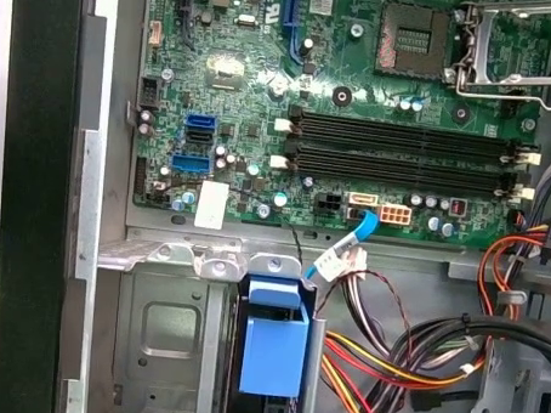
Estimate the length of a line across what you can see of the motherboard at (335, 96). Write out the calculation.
Real span ≈ 24.1 cm
Edge pixels: (141, 77), (538, 116)
Span in pixels = √((538 - 141)² + (116 - 77)²) = 399 px
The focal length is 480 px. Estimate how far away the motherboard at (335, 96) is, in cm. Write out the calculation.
Depth = focal length · real span / span in pixels = 480 · 24.1 / 399 = 29.0 cm
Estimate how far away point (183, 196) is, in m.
0.28
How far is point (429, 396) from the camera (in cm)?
32.8
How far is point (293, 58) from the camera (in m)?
0.28
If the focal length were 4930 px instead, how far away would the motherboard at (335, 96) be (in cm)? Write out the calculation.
Depth = focal length · real span / span in pixels = 4930 · 24.1 / 399 = 297.8 cm
